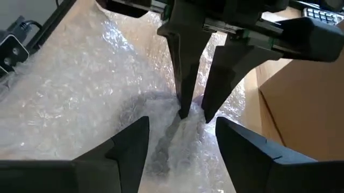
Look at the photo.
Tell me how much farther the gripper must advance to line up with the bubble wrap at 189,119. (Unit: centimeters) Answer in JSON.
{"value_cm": 3.8}

